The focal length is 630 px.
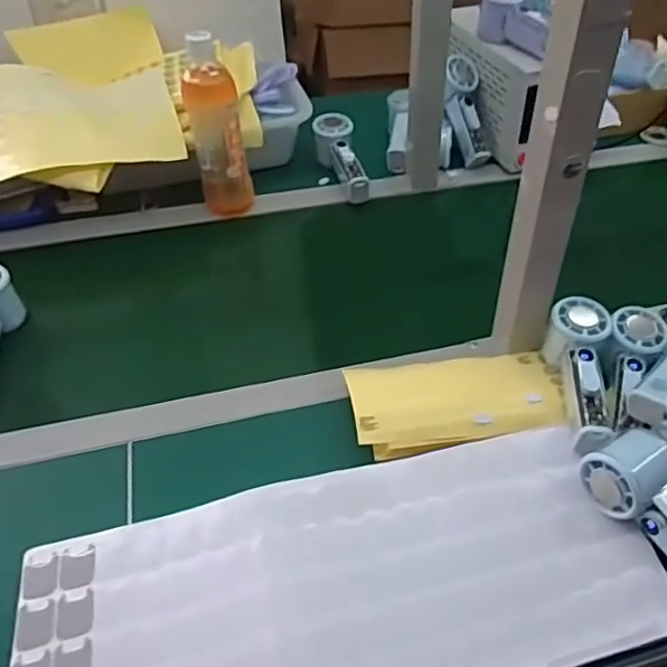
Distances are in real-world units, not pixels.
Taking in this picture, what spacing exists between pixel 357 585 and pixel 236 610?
0.089 meters

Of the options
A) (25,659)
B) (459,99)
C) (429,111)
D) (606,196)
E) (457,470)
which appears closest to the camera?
(25,659)

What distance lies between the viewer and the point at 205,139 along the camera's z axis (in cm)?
76.5

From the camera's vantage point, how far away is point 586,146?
19.09 inches

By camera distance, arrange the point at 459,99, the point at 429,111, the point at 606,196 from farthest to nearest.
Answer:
the point at 606,196 > the point at 459,99 > the point at 429,111

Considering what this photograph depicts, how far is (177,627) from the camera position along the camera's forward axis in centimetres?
45.7

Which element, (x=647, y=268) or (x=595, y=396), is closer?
(x=595, y=396)

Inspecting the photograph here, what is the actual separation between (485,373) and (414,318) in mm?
447

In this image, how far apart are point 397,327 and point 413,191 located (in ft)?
0.821

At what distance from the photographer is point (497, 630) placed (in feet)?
1.499

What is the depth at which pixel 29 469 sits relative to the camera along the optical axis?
64.2 cm

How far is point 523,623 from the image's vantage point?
46.0cm

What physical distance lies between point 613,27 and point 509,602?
1.398ft

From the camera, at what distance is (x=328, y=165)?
908 mm

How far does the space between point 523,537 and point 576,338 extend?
19.4cm

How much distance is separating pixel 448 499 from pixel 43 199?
2.107ft

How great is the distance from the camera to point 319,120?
2.955 ft

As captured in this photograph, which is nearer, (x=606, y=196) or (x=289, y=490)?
(x=289, y=490)

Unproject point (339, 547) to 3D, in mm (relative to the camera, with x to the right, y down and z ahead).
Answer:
(6, 166, 487)

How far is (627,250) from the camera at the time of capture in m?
1.154

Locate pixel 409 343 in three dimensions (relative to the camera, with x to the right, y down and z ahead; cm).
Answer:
(12.8, 1.6, 105.0)

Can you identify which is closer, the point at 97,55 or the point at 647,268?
the point at 97,55

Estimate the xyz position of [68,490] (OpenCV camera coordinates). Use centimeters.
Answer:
(-26.2, 15.8, 65.3)
